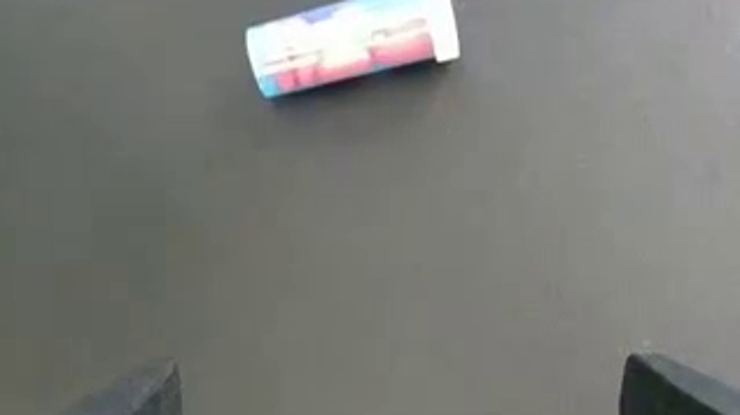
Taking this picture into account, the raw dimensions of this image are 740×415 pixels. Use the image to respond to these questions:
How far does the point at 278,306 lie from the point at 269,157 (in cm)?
5.0

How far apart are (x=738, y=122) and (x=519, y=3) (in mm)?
77

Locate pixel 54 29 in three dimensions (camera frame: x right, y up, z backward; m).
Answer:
(-0.115, 0.065, -0.279)

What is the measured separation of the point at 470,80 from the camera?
24.2cm

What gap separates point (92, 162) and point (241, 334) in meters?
0.083

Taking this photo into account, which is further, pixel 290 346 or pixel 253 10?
pixel 253 10

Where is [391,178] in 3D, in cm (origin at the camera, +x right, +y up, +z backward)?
(0.6, 0.8, -23.1)

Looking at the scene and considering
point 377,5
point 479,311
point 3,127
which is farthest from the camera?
point 3,127

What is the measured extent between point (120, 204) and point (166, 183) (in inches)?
0.64

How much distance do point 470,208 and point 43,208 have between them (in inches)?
5.42

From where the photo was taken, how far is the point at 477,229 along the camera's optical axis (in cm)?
21.9

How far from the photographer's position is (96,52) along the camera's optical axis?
271 mm

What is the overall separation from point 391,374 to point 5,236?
0.441 ft

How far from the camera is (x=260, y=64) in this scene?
0.236m

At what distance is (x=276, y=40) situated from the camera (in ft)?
0.776

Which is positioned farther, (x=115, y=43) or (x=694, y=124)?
(x=115, y=43)

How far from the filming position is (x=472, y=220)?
22.1 centimetres

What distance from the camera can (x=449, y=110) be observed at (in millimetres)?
239

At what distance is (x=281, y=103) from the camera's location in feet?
0.816

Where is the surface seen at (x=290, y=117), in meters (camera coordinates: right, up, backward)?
(-0.026, 0.028, -0.246)

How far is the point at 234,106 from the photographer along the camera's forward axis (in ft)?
0.825

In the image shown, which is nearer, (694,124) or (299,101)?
(694,124)

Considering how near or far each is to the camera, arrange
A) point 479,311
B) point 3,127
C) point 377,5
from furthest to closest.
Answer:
point 3,127 → point 377,5 → point 479,311
